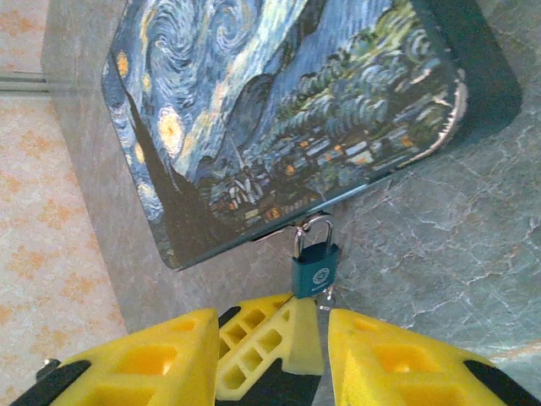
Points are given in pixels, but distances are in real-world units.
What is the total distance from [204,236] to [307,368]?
0.08 meters

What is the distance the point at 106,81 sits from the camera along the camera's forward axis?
192 mm

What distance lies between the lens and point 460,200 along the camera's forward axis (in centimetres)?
14.0

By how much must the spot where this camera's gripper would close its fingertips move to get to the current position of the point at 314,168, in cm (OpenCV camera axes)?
(1.2, -4.5, 1.2)

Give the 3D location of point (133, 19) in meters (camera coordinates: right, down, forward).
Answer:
(-0.067, -0.086, 0.156)

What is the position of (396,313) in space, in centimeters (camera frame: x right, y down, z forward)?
(6.5, 6.0, 17.4)

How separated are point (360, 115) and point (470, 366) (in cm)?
6.3

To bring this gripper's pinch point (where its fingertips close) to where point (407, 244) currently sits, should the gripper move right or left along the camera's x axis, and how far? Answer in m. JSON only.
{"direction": "right", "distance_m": 0.065}

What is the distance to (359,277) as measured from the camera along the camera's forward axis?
0.612ft

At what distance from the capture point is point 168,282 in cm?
38.0

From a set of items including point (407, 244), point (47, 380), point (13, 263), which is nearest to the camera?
point (47, 380)

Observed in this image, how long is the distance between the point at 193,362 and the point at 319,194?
0.203ft

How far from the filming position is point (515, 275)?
13.2cm

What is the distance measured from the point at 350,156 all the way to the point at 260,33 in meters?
0.05

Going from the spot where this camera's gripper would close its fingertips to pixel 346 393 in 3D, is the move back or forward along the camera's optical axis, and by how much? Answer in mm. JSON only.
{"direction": "back", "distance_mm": 20}

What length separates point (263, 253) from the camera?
9.58 inches

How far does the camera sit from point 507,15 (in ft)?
0.38

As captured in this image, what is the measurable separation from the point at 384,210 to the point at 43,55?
0.65m

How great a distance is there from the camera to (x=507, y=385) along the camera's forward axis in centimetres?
5.6

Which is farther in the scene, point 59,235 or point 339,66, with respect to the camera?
point 59,235

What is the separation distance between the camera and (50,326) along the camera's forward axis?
1.869 feet

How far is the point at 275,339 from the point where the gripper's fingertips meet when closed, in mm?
75

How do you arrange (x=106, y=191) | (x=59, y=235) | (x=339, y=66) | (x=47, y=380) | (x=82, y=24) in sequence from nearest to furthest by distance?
1. (x=47, y=380)
2. (x=339, y=66)
3. (x=82, y=24)
4. (x=106, y=191)
5. (x=59, y=235)

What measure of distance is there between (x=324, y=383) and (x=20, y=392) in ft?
1.83

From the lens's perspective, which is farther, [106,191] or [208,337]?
[106,191]

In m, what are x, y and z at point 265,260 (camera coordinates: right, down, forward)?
(-0.007, 0.045, 0.244)

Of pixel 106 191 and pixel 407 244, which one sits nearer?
pixel 407 244
